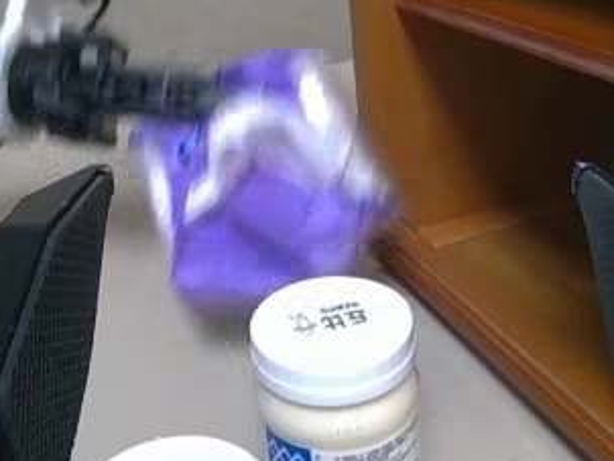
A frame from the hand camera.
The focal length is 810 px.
The camera is separated from point (482, 295) by 366 mm.
The camera is separated from point (224, 346) by 392 mm.
Judging by eye, point (466, 382) is 351 mm from the camera.
The real-world distance between point (466, 382) and point (29, 441) is approximately 294 mm.
A straight line from point (482, 295) to point (82, 53) would be 230 mm long.
